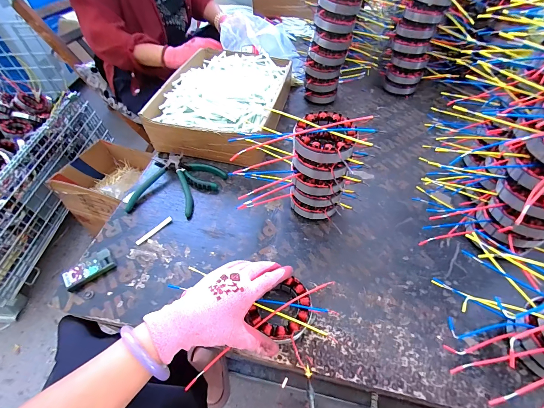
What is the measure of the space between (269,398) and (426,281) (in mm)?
624

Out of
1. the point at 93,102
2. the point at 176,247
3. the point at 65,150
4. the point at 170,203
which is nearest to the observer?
the point at 176,247

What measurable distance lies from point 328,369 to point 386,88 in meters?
0.714

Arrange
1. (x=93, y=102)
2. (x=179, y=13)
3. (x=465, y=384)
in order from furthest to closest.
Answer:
(x=93, y=102) > (x=179, y=13) > (x=465, y=384)

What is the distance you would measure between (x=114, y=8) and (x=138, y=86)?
0.196 meters

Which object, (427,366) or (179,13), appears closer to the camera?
(427,366)

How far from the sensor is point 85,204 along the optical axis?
2.995ft

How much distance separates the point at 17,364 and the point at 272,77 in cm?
118.7

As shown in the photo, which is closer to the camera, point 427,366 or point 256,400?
point 427,366

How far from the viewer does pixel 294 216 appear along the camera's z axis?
1.567ft

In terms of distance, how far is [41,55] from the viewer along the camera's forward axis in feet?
3.358

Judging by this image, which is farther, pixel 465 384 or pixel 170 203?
pixel 170 203

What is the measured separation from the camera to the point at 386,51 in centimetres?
69.6

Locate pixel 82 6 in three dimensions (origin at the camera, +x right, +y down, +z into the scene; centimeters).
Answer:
(-49.0, -51.0, 69.9)

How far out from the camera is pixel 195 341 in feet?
0.922

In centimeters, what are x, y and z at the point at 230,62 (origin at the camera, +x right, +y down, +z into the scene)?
(-10.0, -34.5, 66.1)

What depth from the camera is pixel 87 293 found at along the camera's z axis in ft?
1.284

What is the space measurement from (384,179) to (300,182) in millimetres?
221

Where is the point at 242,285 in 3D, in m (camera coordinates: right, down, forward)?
(-0.035, 0.095, 0.314)

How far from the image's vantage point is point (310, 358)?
341 millimetres

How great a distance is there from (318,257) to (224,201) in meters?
0.197

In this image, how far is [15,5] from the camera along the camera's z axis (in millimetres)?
829

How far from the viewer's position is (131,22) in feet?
2.529
